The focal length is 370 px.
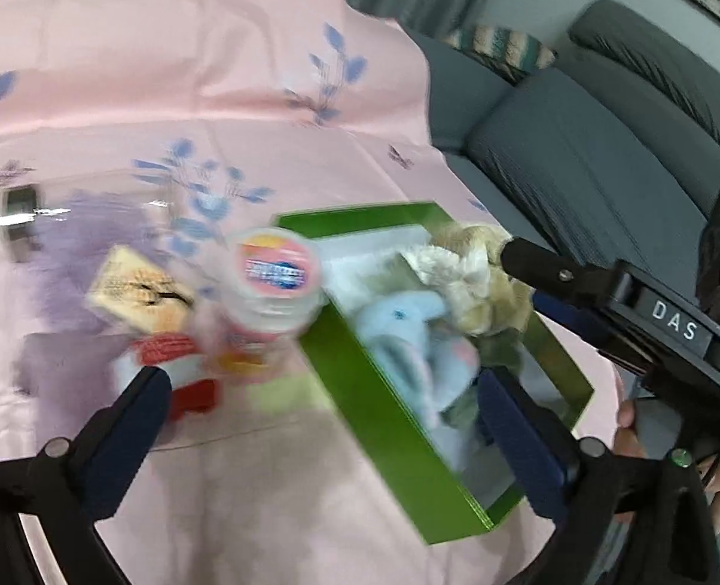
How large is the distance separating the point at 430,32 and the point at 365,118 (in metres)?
0.84

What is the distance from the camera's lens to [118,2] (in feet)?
1.01

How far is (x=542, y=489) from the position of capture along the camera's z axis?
0.07 m

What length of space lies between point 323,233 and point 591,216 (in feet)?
1.98

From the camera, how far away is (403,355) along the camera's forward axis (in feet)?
0.80

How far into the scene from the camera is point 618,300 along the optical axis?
0.333 feet

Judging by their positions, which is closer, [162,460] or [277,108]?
[162,460]

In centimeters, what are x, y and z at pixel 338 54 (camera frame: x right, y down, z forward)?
(-2.9, -39.4, 51.6)

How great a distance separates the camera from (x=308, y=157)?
481mm

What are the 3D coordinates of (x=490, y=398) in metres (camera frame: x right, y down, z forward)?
(0.040, 0.032, 0.103)

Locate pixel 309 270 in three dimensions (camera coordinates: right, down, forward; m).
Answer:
(-0.028, -0.012, 0.204)

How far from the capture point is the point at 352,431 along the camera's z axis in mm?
255

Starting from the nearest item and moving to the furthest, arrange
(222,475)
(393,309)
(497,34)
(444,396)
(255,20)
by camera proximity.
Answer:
(222,475) → (444,396) → (393,309) → (255,20) → (497,34)

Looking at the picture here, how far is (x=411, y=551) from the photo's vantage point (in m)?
0.21

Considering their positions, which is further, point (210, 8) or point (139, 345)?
point (210, 8)

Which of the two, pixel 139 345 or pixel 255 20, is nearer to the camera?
pixel 139 345

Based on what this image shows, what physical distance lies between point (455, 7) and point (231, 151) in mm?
1169

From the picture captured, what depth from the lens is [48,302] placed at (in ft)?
0.63

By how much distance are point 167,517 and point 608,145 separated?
36.78 inches

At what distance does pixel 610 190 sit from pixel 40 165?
3.146ft

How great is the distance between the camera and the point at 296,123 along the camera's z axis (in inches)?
21.17

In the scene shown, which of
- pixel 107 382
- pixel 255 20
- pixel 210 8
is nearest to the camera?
pixel 107 382

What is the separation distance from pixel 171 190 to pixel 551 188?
702mm
